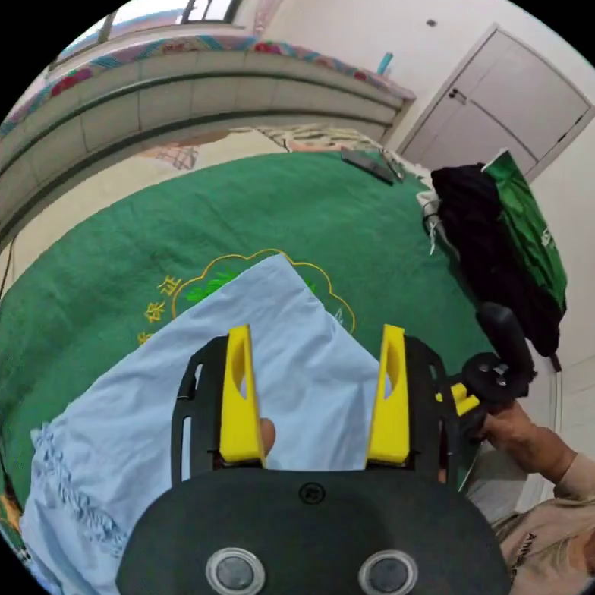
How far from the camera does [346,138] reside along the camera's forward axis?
736mm

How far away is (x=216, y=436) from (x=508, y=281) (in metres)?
0.57

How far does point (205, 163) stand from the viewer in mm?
413

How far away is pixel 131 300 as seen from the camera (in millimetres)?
237

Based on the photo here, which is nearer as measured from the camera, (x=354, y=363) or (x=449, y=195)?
(x=354, y=363)

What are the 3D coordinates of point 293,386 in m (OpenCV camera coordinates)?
(-0.006, 0.098, 0.224)

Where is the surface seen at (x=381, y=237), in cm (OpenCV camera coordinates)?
(17.1, -13.0, 41.9)

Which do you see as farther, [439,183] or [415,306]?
[439,183]

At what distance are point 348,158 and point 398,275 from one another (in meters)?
0.44

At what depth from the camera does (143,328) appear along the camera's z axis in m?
0.23

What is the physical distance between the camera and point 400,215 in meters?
0.50

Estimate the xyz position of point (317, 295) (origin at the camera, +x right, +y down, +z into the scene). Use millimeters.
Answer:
(28, -3, 302)

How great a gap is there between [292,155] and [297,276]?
0.40 meters

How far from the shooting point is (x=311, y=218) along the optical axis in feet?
1.28

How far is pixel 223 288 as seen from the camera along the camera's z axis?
257 millimetres

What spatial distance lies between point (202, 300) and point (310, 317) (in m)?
0.14

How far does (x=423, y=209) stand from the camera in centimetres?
54.7

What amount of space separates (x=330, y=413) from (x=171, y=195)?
0.43m

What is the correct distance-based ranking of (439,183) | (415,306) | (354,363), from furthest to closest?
(439,183) → (415,306) → (354,363)

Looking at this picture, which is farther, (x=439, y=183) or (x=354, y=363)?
(x=439, y=183)

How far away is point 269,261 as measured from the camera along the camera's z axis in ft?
0.98

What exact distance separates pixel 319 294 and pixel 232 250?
14.4 cm

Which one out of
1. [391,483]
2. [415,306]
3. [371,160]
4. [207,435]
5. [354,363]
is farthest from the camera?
[371,160]
